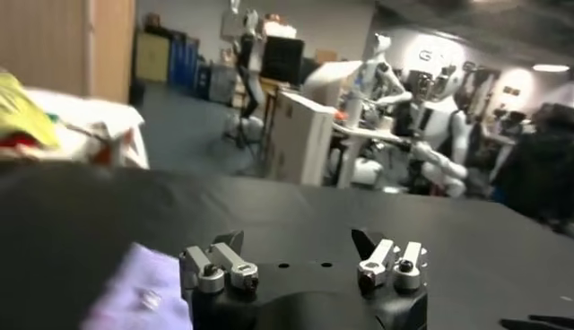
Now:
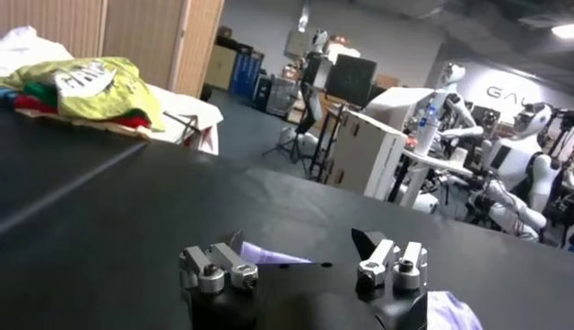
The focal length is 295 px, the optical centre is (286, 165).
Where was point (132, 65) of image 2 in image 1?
[10, 76]
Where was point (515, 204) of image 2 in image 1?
[439, 161]
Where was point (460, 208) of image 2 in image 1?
[403, 170]
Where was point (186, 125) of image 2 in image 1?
[90, 137]
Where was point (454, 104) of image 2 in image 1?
[384, 73]
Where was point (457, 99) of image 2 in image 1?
[386, 68]
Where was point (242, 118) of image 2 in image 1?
[183, 111]
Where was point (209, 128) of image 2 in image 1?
[130, 132]
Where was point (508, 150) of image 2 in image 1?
[431, 112]
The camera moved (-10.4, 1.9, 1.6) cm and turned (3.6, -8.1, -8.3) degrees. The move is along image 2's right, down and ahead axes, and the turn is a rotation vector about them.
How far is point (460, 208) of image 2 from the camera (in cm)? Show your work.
Same point in image 1: (403, 170)
Lens distortion: small
Corrected for the turn = (403, 170) rotated by (-3.6, 8.1, 8.3) degrees = (452, 211)
Disparity in x = 452 - 460 = -8 px, too small to triangulate
Depth ~ 371.1 cm
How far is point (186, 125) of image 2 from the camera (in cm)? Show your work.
Same point in image 1: (90, 137)
Lens distortion: small
Corrected for the turn = (90, 137) rotated by (-3.6, 8.1, 8.3) degrees = (150, 134)
Disparity in x = 150 - 186 = -36 px
Pixels from centre = 150 - 286 = -136 px
Depth = (focal length * move right - pixels from centre * move ahead) / disparity = (295 * (-10.4) - (-136) * 1.6) / (-36) = (-3068 - (-217.6)) / (-36) = -2850.4 / (-36) = 79.2 cm
